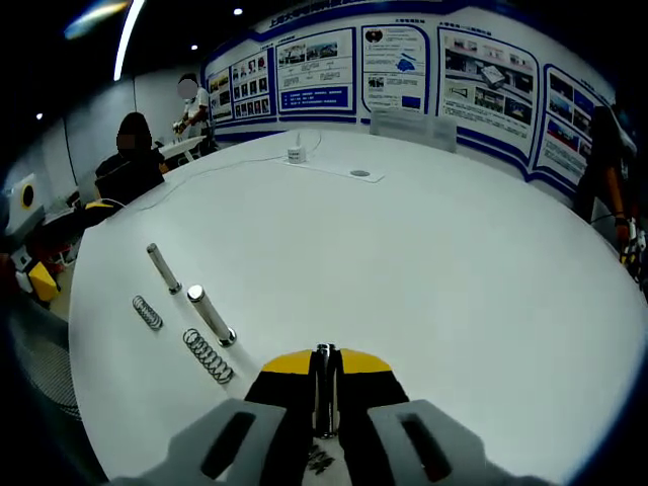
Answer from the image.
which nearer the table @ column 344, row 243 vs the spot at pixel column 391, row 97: The table @ column 344, row 243.
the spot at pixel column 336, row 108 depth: 198.7 centimeters.
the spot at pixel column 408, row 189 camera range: 36.1 centimeters.
